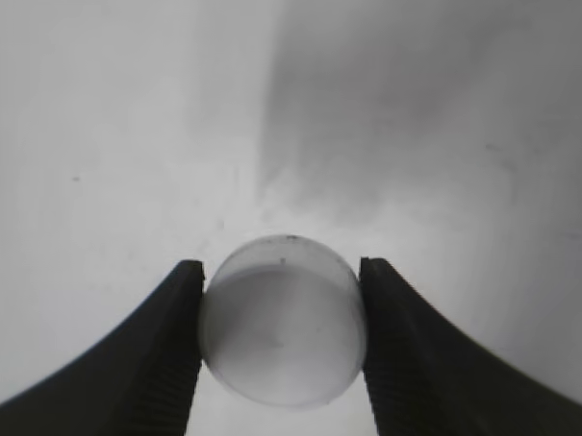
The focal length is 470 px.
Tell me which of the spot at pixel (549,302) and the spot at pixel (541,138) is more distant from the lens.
The spot at pixel (549,302)

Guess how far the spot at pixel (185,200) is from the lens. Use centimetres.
Roughly 17.3 cm

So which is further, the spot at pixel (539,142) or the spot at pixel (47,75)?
The spot at pixel (47,75)

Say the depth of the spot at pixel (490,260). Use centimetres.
Roughly 15.9 cm

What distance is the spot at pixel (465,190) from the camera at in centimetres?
Roughly 15.1 cm

